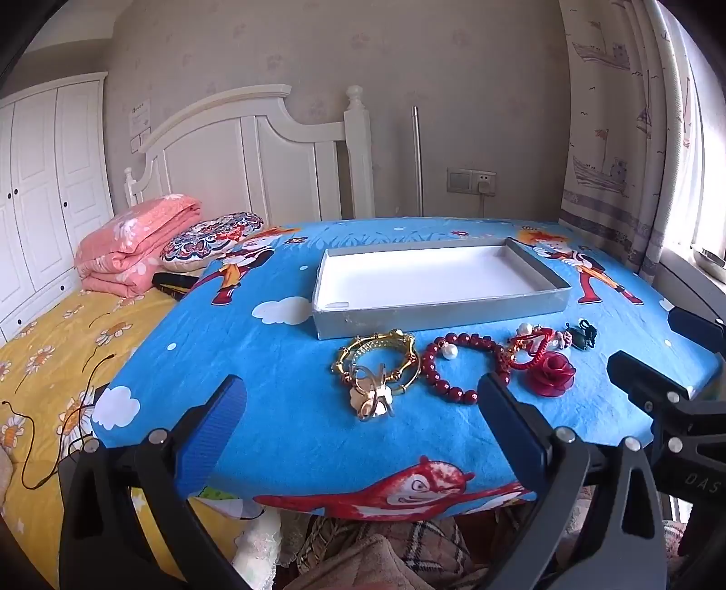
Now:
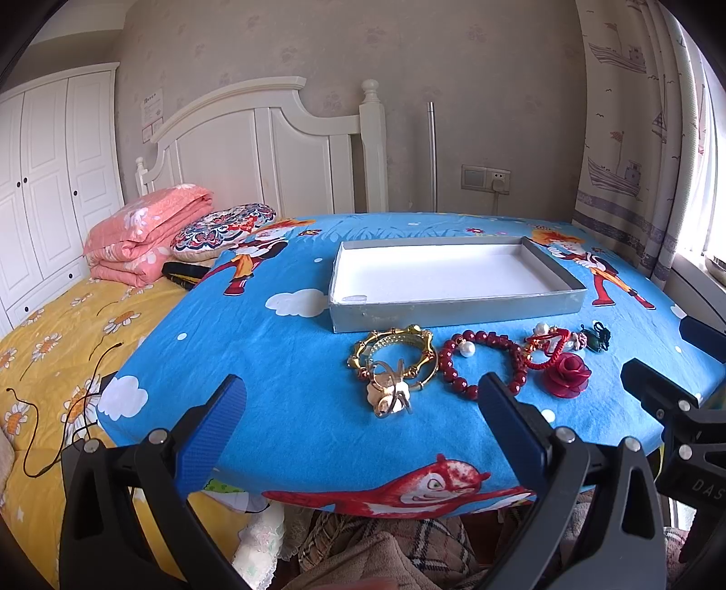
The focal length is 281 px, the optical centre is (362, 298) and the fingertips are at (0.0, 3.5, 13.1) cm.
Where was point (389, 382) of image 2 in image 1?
[371, 386]
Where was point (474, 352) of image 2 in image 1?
[457, 354]
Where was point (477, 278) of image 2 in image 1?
[461, 281]
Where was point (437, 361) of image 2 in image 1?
[419, 364]
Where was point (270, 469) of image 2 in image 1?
[257, 474]
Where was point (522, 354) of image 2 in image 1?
[505, 355]
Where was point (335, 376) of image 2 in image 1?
[319, 382]
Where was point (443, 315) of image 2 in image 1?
[425, 318]
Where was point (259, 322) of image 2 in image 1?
[246, 331]
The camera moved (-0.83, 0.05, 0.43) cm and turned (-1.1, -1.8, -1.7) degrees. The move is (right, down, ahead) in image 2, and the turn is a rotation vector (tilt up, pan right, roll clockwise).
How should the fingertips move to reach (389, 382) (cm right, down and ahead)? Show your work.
In image 1: (371, 386)
Lens distortion: small
Corrected for the turn = (371, 386) rotated by (1.1, 1.8, 1.7) degrees = (377, 381)
Parallax in x = 377 - 389 = -12 px
Pixels from centre = 377 - 362 = 15 px
Depth = (focal length · move right - pixels from centre · move ahead) / parallax = (281 · (-0.83) - 15 · 0.43) / (-12) = (-233.23 - 6.45) / (-12) = -239.68 / (-12) = 20.0 cm
Right of the camera ≈ 2.0 cm
Down from the camera ≈ 6.1 cm
Offset = (right, down, depth) - fingertips = (2.0, 6.1, 20.0) - (0.0, 3.5, 13.1) = (2.0, 2.6, 6.9) cm
Between the fingers? no
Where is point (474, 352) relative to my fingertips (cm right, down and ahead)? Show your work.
In image 1: (457, 354)
Lens distortion: small
Corrected for the turn = (457, 354) rotated by (1.1, 1.8, 1.7) degrees = (465, 352)
Parallax in x = 465 - 474 = -9 px, too small to triangulate
Depth ≈ 23.3 cm
Right of the camera ≈ 10.0 cm
Down from the camera ≈ 4.8 cm
Offset = (right, down, depth) - fingertips = (10.0, 4.8, 23.3) - (0.0, 3.5, 13.1) = (10.0, 1.3, 10.2) cm
Between the fingers? no
